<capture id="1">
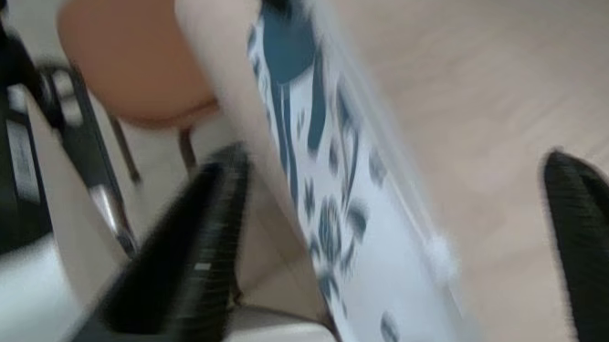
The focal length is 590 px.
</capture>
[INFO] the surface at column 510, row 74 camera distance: 380 millimeters
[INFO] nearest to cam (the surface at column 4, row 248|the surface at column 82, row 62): the surface at column 4, row 248
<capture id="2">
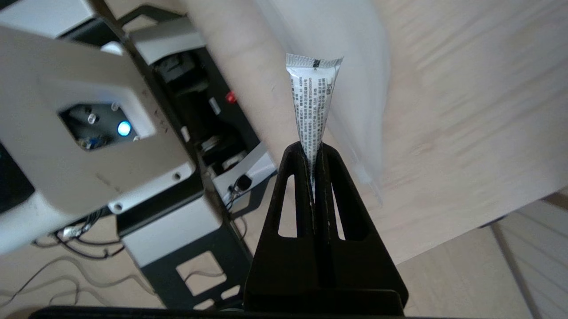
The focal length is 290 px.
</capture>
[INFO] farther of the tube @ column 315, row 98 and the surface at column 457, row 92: the surface at column 457, row 92
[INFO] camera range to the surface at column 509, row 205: 233 millimeters
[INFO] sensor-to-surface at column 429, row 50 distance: 211 millimeters
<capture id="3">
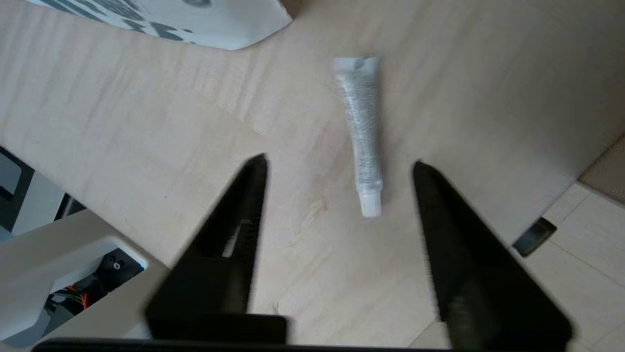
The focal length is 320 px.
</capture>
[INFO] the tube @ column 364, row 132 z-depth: 150 millimeters
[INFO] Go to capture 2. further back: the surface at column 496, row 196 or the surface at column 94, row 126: the surface at column 94, row 126
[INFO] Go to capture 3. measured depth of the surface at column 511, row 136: 136 millimeters
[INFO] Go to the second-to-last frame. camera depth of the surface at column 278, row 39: 212 millimeters
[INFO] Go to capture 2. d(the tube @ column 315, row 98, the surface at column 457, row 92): 167 millimeters
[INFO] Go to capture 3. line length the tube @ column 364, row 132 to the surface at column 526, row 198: 78 millimeters
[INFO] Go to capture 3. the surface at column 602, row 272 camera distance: 816 millimeters
